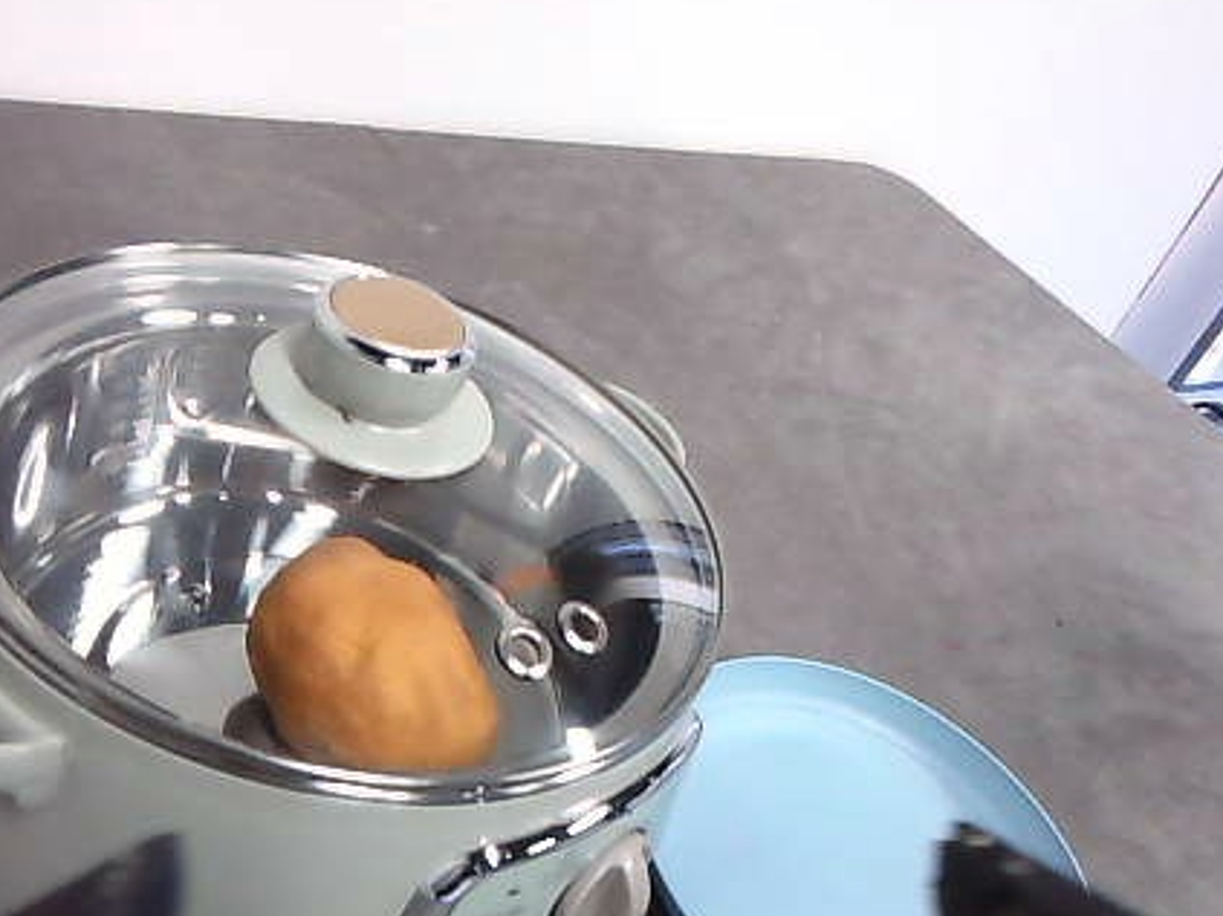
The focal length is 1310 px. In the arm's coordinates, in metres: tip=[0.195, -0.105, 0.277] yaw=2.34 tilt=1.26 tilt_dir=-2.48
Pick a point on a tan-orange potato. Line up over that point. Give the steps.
Tan-orange potato: at (377, 663)
Going straight down, the gripper lands: below the picture
Offset right in the picture ≈ -0.005 m
Offset up in the picture ≈ 0.203 m
Picture right, in the arm's axes = (cos(yaw), sin(yaw)) = (cos(2.34), sin(2.34)) = (-0.696, 0.718)
Picture up, in the arm's axes = (-sin(yaw), cos(yaw)) = (-0.718, -0.696)
Move = offset right × picture right + offset up × picture up = -0.005 × (-0.696, 0.718) + 0.203 × (-0.718, -0.696) = (-0.142, -0.145) m
New position = tip + move = (0.195, -0.105) + (-0.142, -0.145) = (0.053, -0.250) m
Length of the move = √((-0.142)² + (-0.145)²) = 0.203 m
Lined up to begin with (within 0.02 m)? 0.203 ≥ 0.02, so no
